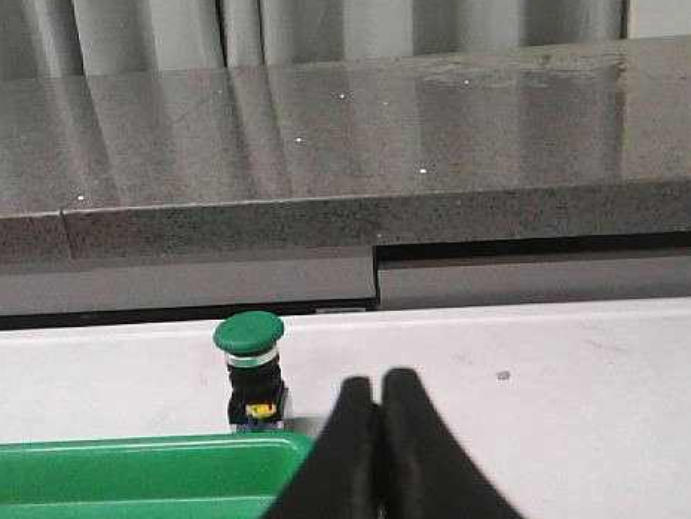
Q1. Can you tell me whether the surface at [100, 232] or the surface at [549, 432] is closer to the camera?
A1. The surface at [549, 432]

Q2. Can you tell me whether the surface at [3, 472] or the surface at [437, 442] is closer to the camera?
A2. The surface at [437, 442]

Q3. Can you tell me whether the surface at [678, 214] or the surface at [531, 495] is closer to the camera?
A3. The surface at [531, 495]

